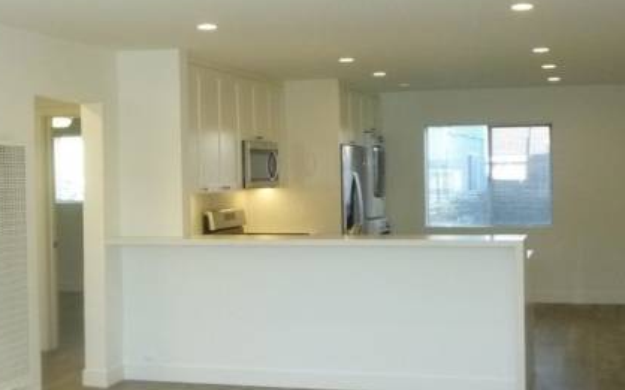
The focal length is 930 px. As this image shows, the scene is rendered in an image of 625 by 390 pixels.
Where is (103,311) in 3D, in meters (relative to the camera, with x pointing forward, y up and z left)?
(6.24, -0.79, 1.41)

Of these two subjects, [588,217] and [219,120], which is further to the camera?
[588,217]

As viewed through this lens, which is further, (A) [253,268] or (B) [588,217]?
(B) [588,217]

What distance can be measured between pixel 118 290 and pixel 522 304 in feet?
8.92

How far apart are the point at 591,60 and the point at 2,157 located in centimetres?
479

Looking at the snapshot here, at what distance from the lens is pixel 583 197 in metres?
9.82

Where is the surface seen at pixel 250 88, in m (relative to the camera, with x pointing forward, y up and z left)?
(7.81, 0.89, 0.52)

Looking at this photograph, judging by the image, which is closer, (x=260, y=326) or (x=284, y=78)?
(x=260, y=326)

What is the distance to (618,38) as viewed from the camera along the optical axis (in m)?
6.32

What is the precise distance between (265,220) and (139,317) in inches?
90.4

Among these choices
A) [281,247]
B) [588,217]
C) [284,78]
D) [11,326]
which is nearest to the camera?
[11,326]

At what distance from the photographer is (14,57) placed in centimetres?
528

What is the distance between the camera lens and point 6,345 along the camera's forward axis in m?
4.86

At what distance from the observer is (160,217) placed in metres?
6.35

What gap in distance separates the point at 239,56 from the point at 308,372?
227 cm

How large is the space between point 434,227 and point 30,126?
18.7 feet

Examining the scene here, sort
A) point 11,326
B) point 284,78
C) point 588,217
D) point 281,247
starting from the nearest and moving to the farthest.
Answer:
point 11,326 → point 281,247 → point 284,78 → point 588,217

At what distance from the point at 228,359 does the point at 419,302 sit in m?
1.37

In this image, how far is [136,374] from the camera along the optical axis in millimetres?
6479

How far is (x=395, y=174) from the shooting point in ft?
34.0

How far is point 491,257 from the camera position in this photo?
5.90m

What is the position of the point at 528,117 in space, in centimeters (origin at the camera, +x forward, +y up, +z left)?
(994, 82, -226)

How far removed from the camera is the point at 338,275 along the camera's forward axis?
6155mm
